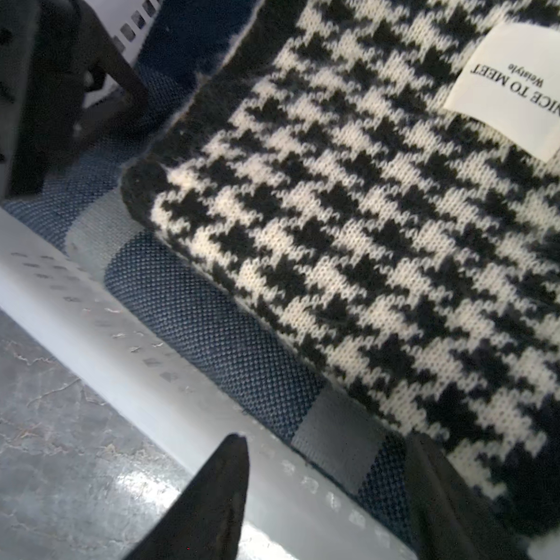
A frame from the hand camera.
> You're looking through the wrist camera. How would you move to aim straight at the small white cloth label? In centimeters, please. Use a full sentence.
For the TCP to aim directly at the small white cloth label, the required in-plane correction is 8.8 centimetres right and 9.9 centimetres up.
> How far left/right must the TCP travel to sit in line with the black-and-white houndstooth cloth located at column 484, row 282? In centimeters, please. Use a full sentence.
The side-to-side move that centers the gripper on the black-and-white houndstooth cloth is 6.1 centimetres right.
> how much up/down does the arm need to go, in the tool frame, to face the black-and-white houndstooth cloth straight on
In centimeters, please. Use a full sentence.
On the wrist cam picture, the black-and-white houndstooth cloth is away from where the fingers aim, vertically, by 3.3 centimetres up.
